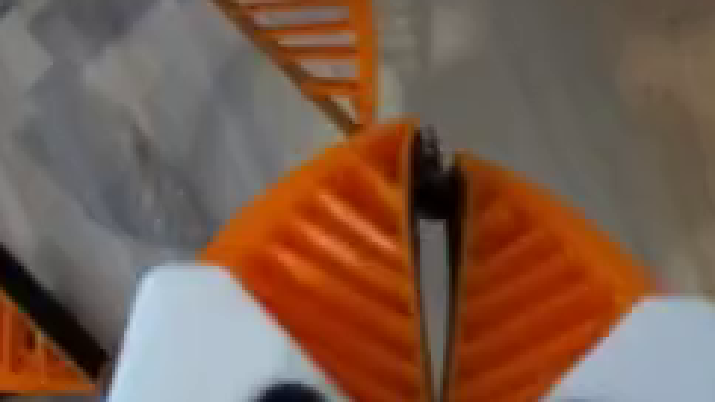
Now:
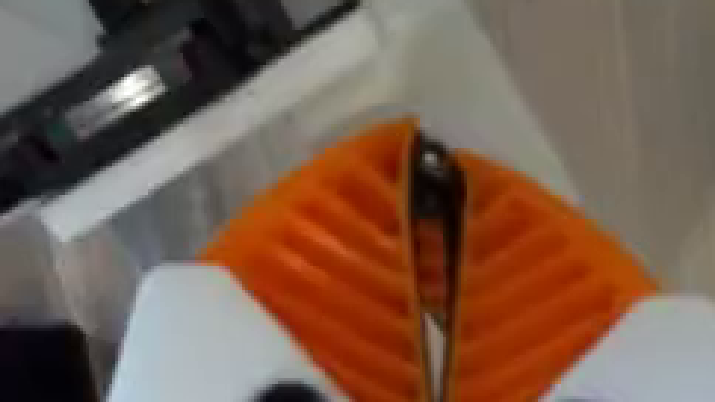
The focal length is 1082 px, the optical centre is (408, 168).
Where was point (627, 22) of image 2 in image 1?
out of view
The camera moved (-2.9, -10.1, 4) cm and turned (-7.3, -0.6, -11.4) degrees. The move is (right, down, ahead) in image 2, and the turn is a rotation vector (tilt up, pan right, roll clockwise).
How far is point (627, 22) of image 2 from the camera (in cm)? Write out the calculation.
Match in image 1: out of view, so can't triangulate
Depth ~ 37.0 cm
